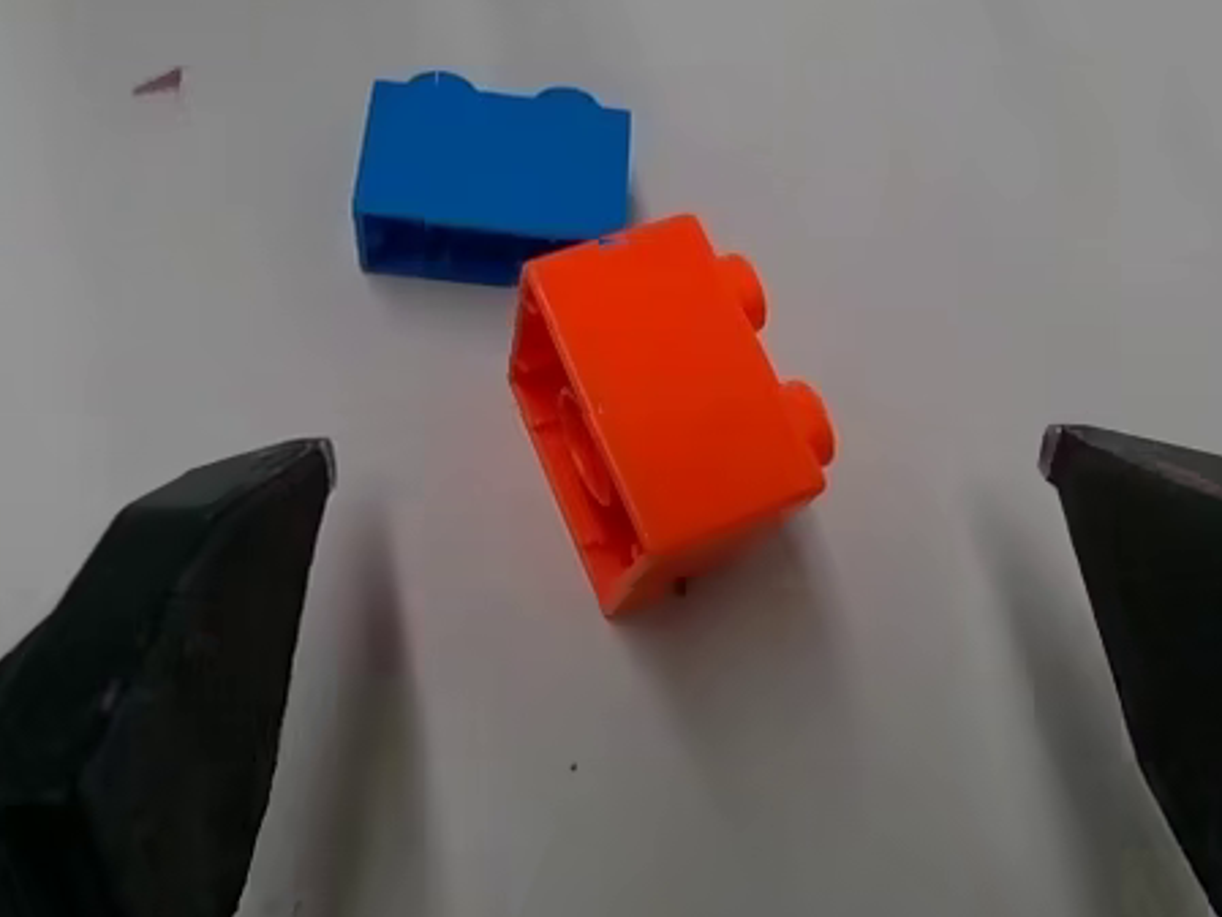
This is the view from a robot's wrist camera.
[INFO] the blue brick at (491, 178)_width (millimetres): 32
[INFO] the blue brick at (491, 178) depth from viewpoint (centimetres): 12.7
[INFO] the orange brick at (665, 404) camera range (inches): 4.0
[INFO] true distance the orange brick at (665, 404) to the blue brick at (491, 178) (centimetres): 4.1
